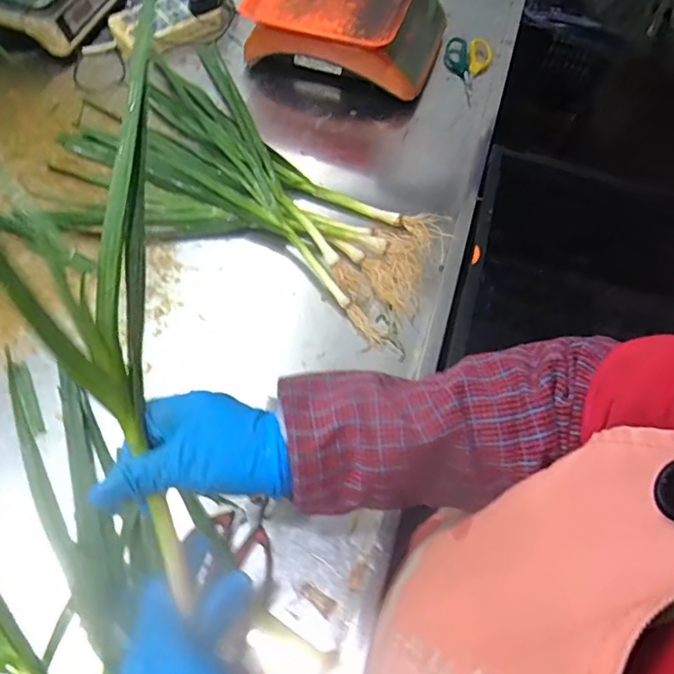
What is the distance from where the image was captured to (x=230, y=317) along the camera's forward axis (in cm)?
69.5

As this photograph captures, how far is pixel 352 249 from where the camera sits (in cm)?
72.5

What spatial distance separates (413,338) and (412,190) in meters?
0.389

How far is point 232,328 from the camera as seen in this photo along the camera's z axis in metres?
0.690

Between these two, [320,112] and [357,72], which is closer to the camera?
[357,72]

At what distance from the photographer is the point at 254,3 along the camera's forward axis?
0.778 meters

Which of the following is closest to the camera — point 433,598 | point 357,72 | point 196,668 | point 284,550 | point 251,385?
point 433,598

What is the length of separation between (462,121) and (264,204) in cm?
35.7

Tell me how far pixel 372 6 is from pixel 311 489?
727 millimetres

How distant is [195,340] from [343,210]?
0.887 ft

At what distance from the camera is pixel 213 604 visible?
0.394 meters

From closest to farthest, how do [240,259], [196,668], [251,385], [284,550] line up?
1. [196,668]
2. [284,550]
3. [251,385]
4. [240,259]

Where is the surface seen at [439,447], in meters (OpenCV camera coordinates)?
(0.064, 0.068, 0.373)

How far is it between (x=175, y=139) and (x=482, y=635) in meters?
0.767

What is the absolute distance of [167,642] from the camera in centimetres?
37.4

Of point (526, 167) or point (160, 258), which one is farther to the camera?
point (526, 167)

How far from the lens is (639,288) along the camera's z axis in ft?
3.006

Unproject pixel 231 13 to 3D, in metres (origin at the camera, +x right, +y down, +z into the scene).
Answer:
(-0.182, -0.557, 0.915)

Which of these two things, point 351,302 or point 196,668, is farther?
point 351,302

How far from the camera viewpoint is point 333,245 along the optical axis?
2.382 ft

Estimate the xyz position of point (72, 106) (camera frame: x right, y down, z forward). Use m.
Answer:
(-0.415, -0.361, 0.833)

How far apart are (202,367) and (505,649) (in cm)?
50.1

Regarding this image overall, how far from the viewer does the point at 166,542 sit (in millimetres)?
392
